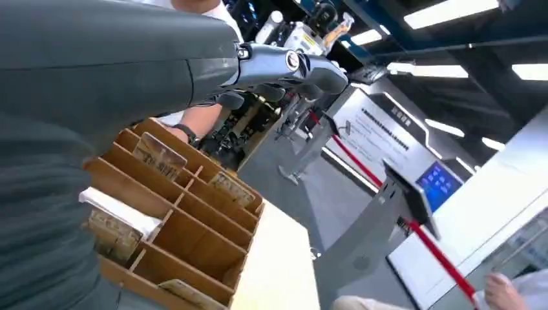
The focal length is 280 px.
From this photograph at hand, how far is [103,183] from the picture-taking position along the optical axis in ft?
0.940

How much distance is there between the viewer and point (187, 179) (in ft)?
1.111

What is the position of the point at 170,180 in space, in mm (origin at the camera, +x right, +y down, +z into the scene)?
(-116, 27, 314)

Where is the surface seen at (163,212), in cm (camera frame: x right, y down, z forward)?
(-11.8, 6.1, 30.0)

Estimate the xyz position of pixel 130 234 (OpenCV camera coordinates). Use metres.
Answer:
(-0.118, 0.064, 0.230)

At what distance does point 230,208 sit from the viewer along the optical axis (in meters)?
0.353

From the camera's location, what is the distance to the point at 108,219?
0.224 m

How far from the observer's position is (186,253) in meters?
0.318

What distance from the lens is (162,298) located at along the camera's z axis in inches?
10.11

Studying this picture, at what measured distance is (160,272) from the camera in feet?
0.895

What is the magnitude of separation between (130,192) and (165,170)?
0.042 m

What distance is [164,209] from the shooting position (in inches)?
11.78

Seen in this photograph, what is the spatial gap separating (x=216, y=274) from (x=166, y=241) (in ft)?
0.234

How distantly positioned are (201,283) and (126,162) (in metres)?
0.151

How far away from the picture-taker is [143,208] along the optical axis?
0.298 m
